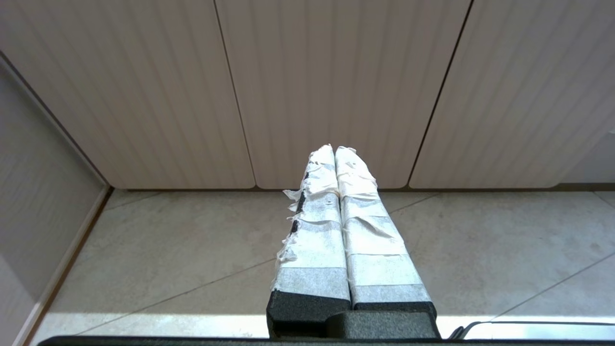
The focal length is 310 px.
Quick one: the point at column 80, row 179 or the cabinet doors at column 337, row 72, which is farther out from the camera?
the point at column 80, row 179
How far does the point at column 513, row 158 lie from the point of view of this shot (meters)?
0.802 m
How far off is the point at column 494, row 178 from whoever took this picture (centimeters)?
86.9 cm
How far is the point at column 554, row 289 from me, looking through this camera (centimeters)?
74.8 cm
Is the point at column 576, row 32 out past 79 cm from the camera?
no
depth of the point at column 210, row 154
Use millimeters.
795 mm
